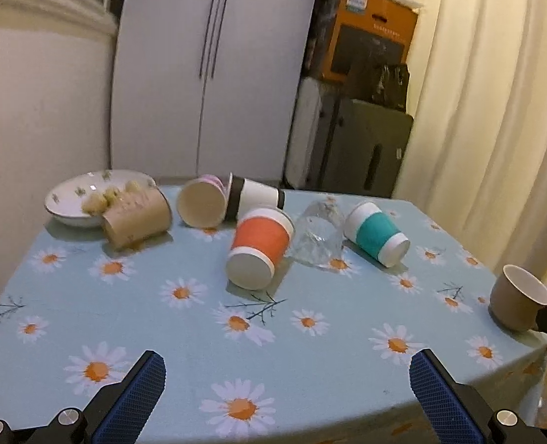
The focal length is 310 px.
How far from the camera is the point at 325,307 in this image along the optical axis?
1.118 feet

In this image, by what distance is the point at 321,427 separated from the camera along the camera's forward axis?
20.4 cm

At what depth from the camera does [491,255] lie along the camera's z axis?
92.1 cm

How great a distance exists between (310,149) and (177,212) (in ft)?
4.063

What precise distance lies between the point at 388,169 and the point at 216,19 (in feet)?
3.886

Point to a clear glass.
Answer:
(321, 237)

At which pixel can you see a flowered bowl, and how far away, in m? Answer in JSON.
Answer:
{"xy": [67, 199], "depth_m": 0.469}

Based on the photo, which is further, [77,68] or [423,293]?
[77,68]

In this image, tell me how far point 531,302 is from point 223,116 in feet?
5.281

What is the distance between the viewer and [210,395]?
21.9 cm

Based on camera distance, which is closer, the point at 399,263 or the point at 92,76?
the point at 399,263

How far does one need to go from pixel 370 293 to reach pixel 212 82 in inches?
58.56

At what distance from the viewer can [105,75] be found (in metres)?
1.287

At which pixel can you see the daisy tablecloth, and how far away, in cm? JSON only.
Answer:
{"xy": [189, 334], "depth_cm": 27.6}

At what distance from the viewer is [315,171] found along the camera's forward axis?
5.032ft

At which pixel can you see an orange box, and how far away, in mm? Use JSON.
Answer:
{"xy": [373, 44], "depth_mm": 1293}

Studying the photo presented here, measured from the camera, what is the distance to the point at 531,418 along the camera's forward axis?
0.289 meters

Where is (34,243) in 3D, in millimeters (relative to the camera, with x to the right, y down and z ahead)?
(-363, 16, 361)

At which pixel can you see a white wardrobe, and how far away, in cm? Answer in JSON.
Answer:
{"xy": [209, 61], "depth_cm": 145.0}

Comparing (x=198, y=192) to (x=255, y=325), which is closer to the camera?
(x=255, y=325)

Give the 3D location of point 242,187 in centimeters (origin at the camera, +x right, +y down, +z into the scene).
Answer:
(-4.8, -5.5, 47.2)

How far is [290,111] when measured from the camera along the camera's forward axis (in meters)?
1.685
